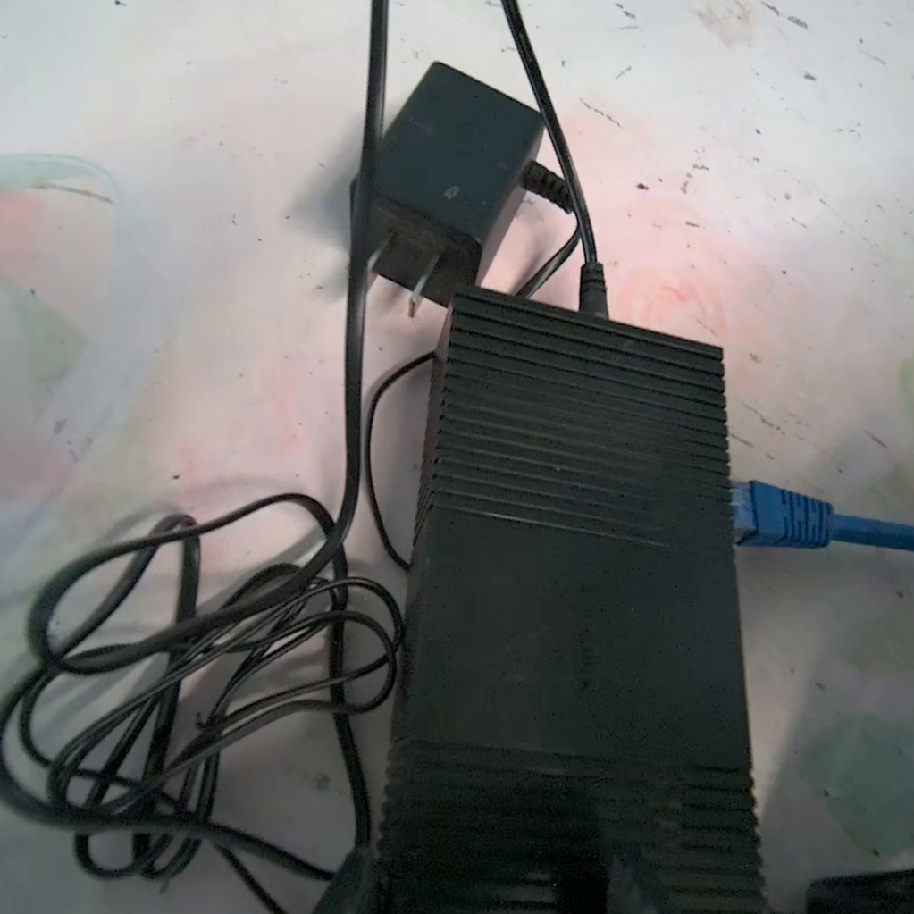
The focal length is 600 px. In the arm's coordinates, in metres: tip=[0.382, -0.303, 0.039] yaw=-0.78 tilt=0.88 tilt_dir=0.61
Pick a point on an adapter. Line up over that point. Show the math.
Adapter: at (462, 138)
Spot straight below the gripper: (484, 874)
Offset right in the picture ≈ -0.006 m
Offset up in the picture ≈ 0.155 m
Picture right, in the arm's axes = (cos(yaw), sin(yaw)) = (cos(-0.78), sin(-0.78)) = (0.711, -0.703)
Picture up, in the arm's axes = (-sin(yaw), cos(yaw)) = (0.703, 0.711)
Move = offset right · picture right + offset up · picture up = -0.006 · (0.711, -0.703) + 0.155 · (0.703, 0.711) = (0.105, 0.114) m
Goal = tip + move = (0.382, -0.303) + (0.105, 0.114) = (0.487, -0.189) m
Distance to move = √(0.105² + 0.114²) = 0.155 m
Lined up before the move (within 0.02 m)? 0.155 ≥ 0.02, so no
